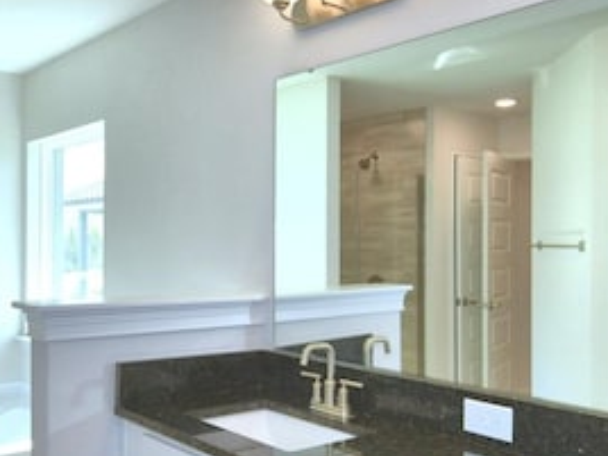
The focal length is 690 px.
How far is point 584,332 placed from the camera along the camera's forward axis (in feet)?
5.67

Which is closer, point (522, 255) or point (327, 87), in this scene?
point (522, 255)

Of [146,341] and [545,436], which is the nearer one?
[545,436]

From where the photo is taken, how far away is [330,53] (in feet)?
7.42

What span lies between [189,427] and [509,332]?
90cm

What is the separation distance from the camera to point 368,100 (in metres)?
2.19

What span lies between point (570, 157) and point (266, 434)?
1.21 m

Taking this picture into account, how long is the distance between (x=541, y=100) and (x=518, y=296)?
1.61 ft

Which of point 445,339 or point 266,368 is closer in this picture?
point 445,339

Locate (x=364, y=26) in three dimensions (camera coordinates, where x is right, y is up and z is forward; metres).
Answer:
(0.17, 0.61, 2.16)

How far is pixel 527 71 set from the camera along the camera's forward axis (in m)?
1.84

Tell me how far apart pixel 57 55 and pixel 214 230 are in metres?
1.78

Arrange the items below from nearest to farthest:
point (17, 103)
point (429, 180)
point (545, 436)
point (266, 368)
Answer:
point (545, 436) → point (429, 180) → point (266, 368) → point (17, 103)

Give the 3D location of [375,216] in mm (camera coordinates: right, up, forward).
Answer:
(211, 33, 2215)

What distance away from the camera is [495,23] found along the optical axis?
1.84m

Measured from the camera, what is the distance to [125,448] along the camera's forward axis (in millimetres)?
2109

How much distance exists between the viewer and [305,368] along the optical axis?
90.7 inches

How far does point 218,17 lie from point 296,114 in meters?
0.60

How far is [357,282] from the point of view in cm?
226

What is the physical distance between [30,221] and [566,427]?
3459 mm

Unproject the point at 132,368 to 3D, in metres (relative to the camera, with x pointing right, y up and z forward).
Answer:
(-0.55, -0.44, 2.12)

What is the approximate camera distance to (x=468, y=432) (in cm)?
186

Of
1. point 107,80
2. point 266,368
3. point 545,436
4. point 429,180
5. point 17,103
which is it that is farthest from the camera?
point 17,103
